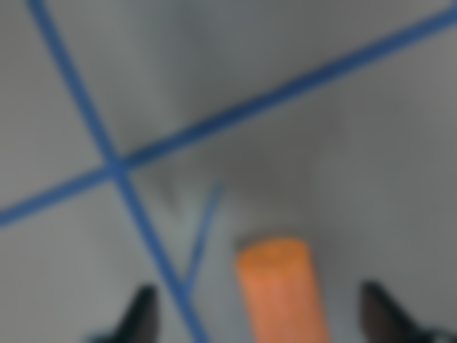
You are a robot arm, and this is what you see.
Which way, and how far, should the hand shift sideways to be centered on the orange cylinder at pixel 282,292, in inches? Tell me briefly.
Just about 0.6 in to the right.
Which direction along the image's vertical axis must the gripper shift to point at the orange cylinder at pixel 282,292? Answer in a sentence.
The answer is down.
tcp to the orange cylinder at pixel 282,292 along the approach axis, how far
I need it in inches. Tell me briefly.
The orange cylinder at pixel 282,292: 0.9 in.
